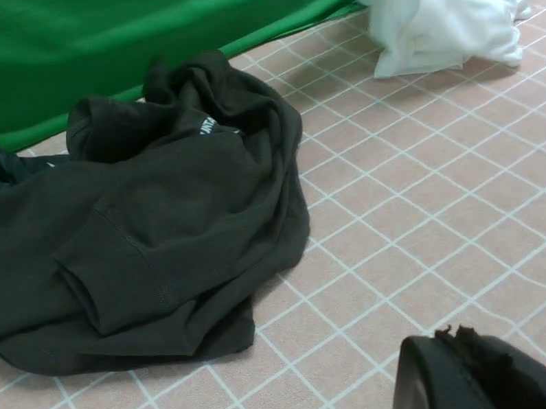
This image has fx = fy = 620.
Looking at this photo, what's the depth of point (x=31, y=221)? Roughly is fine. about 48 cm
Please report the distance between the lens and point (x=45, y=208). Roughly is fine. about 48 cm
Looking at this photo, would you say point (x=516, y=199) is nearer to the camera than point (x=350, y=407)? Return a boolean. false
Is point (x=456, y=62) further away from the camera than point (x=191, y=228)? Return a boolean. true
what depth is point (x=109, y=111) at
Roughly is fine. about 55 cm
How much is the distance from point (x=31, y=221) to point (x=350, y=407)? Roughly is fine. about 28 cm
